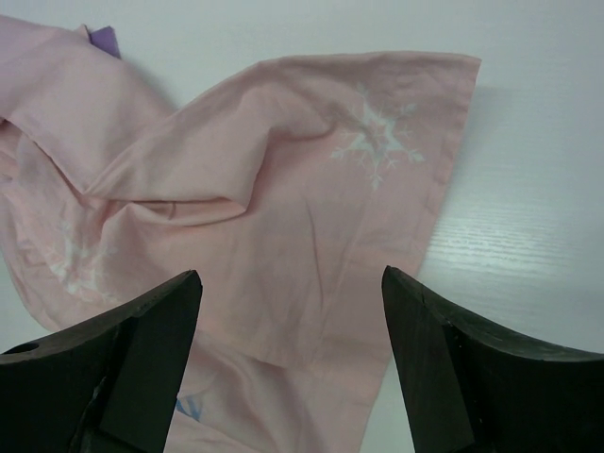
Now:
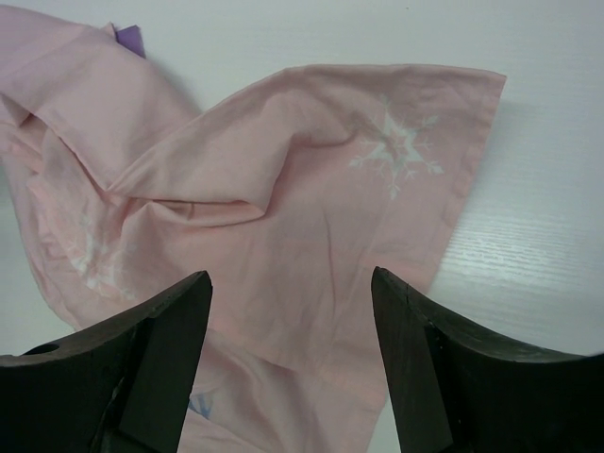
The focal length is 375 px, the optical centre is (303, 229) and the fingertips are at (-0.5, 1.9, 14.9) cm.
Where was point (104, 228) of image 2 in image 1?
[83, 232]
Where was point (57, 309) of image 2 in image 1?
[39, 317]
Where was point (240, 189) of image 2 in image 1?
[220, 185]
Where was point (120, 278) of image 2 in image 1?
[101, 282]
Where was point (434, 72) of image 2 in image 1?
[410, 58]
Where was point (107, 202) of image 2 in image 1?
[85, 205]
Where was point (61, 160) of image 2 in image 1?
[37, 165]
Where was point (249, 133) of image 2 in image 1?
[227, 128]
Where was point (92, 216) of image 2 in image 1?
[70, 220]
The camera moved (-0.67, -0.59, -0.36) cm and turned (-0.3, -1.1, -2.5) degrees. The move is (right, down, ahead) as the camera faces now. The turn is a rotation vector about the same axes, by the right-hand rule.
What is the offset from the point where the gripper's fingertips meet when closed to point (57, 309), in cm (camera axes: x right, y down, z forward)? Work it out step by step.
Same point in image 1: (39, 317)
Lens distortion: small
Without the rotation = (39, 317) rotated by (0.3, 1.1, 2.5) degrees = (46, 303)
Disparity in x = 46 - 57 = -11 px
Pixels from centre = 46 - 303 = -257 px
Depth = (focal length * move right - pixels from centre * move ahead) / disparity = (375 * (-0.67) - (-257) * (-0.36)) / (-11) = (-251.25 - 92.52) / (-11) = -343.77 / (-11) = 31.3 cm
Right of the camera ~ -20.9 cm
Down from the camera ~ 6.8 cm
From the fingertips = (right, down, depth) - fingertips = (-20.9, 6.8, 31.3) - (-0.5, 1.9, 14.9) = (-20.4, 4.9, 16.4) cm
Between the fingers? no
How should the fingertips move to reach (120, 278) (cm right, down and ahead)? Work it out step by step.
Same point in image 1: (101, 282)
Lens distortion: small
Without the rotation = (101, 282) rotated by (0.3, 1.1, 2.5) degrees = (108, 271)
Disparity in x = 108 - 120 = -12 px
Pixels from centre = 108 - 303 = -195 px
Depth = (focal length * move right - pixels from centre * move ahead) / disparity = (375 * (-0.67) - (-195) * (-0.36)) / (-12) = (-251.25 - 70.2) / (-12) = -321.45 / (-12) = 26.8 cm
Right of the camera ~ -13.3 cm
Down from the camera ~ 3.6 cm
From the fingertips = (right, down, depth) - fingertips = (-13.3, 3.6, 26.8) - (-0.5, 1.9, 14.9) = (-12.8, 1.7, 11.9) cm
Between the fingers? no
